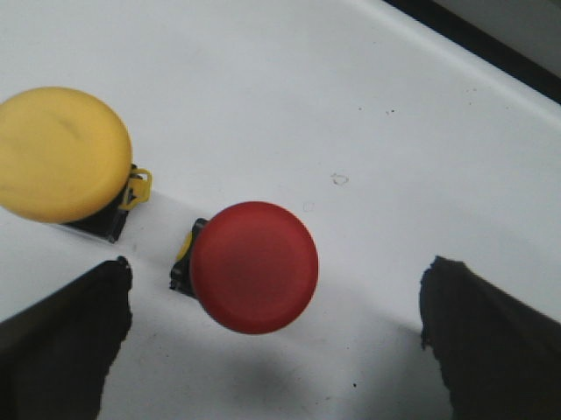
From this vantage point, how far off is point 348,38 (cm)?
About 24.4 cm from the camera.
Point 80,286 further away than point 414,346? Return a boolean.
false
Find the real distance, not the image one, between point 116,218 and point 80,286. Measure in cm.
approx 7.4 cm
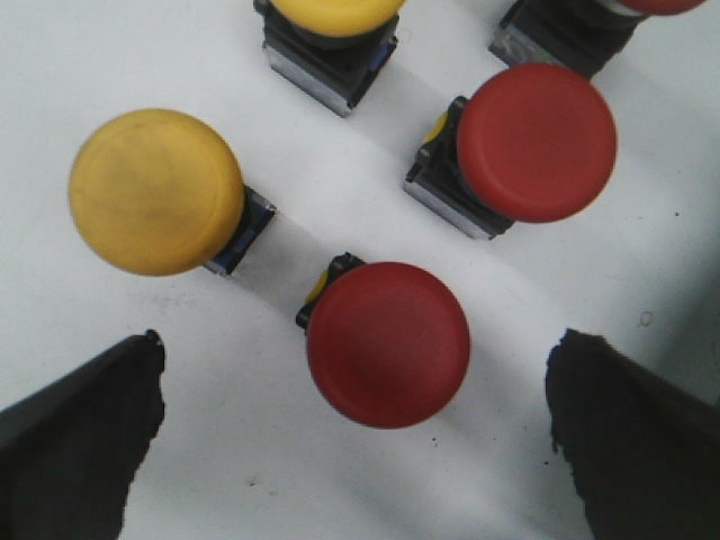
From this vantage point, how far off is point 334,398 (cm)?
About 12.5 cm from the camera.
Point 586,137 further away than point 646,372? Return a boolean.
true
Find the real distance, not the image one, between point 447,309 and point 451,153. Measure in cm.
approx 5.1 cm
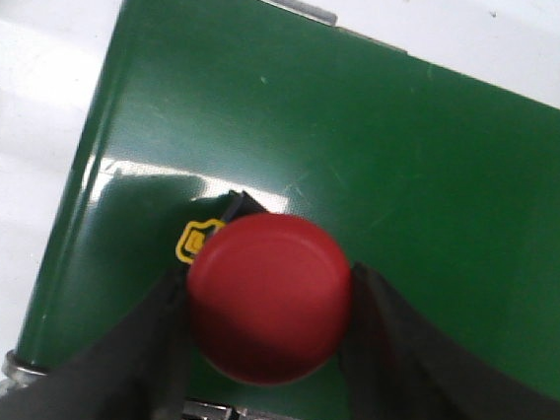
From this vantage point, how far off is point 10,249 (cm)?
About 22.7 cm from the camera.
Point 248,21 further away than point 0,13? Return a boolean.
false
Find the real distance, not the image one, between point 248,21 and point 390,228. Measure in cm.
approx 9.8 cm
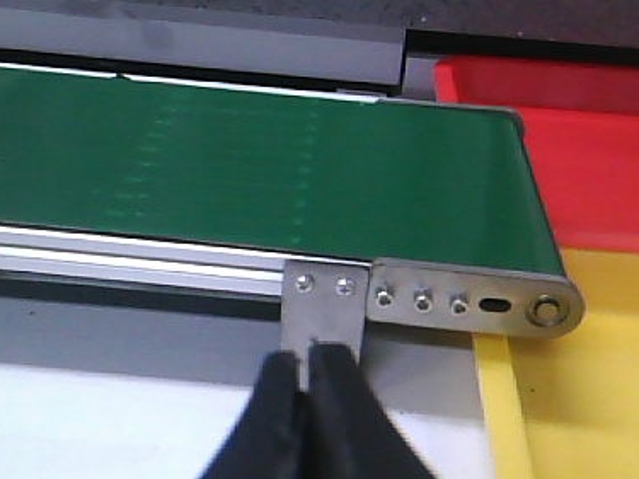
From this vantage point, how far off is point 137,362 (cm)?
About 36.8 cm from the camera.
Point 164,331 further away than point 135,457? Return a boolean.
true
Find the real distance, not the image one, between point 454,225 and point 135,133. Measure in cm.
approx 15.9 cm
